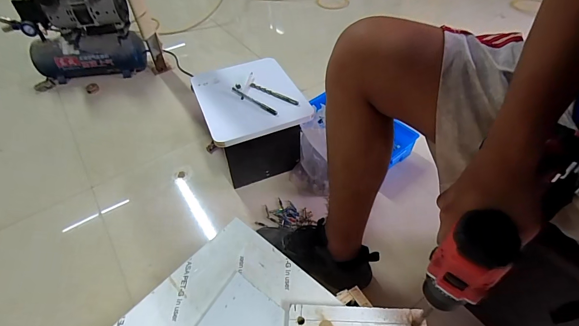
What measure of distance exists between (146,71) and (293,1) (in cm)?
91.1

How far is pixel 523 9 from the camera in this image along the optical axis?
5.362ft

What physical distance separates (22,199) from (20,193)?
0.160 feet

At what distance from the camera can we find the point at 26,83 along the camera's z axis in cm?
127.8

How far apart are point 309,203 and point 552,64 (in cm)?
66.0

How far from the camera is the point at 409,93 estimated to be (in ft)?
1.615

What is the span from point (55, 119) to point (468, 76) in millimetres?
1269

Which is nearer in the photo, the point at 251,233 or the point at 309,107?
the point at 251,233

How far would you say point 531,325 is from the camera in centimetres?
57.8

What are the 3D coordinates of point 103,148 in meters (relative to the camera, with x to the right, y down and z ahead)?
(-0.598, -0.047, 1.030)

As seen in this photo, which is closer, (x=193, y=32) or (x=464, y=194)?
(x=464, y=194)

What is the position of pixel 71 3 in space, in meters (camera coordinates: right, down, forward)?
(-0.745, -0.544, 1.093)

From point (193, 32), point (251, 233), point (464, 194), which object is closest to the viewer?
point (464, 194)

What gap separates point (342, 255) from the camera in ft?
2.241

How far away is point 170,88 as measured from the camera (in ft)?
4.191

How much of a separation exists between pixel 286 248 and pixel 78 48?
1.128m

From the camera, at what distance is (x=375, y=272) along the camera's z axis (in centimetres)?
75.0

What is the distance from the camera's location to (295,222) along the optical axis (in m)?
0.859

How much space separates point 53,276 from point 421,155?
1.044 metres

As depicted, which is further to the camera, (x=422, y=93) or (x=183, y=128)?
(x=183, y=128)

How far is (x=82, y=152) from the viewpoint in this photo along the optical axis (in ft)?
3.348

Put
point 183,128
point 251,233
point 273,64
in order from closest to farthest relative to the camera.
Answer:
point 251,233, point 273,64, point 183,128

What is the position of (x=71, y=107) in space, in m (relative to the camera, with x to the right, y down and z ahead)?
(-0.787, -0.199, 1.155)
